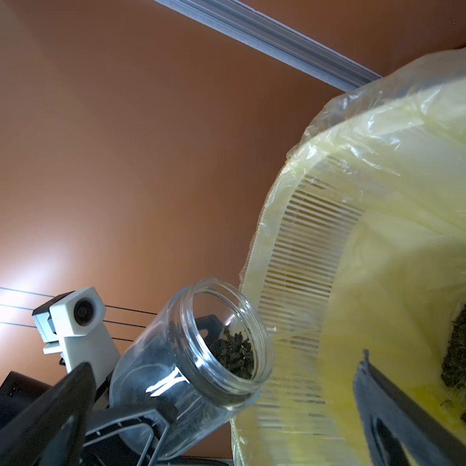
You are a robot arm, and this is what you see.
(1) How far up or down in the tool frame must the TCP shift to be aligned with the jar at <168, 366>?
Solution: 2.1 in down
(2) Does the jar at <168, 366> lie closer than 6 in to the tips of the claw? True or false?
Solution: true
